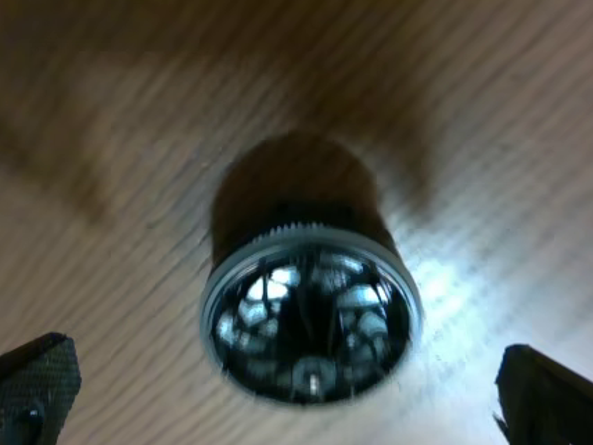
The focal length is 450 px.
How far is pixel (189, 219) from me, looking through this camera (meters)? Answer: 0.113
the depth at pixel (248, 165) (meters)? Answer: 0.106
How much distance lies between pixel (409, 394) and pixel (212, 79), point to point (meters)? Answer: 0.108
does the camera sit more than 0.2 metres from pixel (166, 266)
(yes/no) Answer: No
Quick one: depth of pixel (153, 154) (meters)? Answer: 0.105
